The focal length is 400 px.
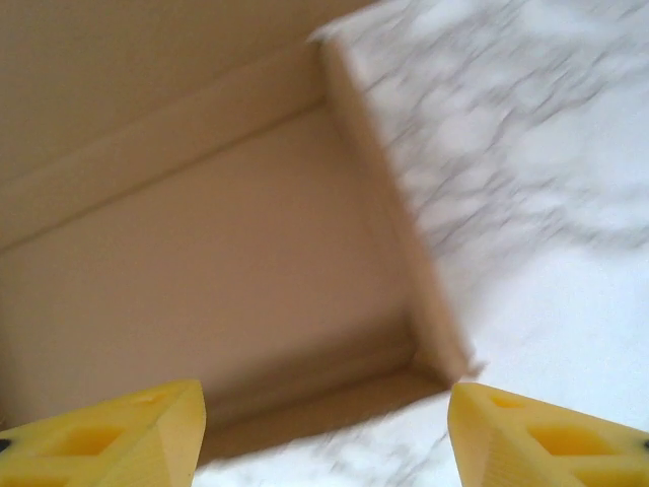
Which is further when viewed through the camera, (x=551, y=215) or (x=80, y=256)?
(x=80, y=256)

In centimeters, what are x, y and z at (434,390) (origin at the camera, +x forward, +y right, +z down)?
(17.0, 4.7, 6.1)

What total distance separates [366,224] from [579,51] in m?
0.141

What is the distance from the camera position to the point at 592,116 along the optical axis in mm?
201

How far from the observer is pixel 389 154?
0.219 meters

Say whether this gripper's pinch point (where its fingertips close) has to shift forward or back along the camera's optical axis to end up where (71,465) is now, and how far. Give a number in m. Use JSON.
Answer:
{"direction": "back", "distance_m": 0.035}

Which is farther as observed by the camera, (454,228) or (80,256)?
(80,256)

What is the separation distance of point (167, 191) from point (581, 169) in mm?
230

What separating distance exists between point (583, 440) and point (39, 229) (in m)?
0.304

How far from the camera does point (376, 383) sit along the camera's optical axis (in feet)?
0.664

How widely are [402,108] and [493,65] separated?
0.053 meters

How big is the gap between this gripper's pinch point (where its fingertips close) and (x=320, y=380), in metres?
0.127

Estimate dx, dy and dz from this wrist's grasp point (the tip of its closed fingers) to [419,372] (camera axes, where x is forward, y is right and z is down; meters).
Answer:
(0.102, 0.046, 0.026)

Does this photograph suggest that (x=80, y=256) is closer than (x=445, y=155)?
No

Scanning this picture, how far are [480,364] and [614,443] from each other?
0.144m

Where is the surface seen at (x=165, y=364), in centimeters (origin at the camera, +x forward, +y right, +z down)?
(23.4, -9.3, 6.9)

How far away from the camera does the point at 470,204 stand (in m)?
0.209

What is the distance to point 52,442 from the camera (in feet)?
0.213

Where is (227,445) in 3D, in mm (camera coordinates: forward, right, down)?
(195, -48, 98)

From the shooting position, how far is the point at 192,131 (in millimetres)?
220

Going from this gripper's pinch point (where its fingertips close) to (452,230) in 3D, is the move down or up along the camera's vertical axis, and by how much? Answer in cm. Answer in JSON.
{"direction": "up", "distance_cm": 4.4}

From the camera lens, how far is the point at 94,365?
243 mm

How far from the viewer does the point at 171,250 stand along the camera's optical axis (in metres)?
0.240

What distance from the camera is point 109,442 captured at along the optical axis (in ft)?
0.230

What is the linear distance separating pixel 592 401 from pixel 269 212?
0.190 metres
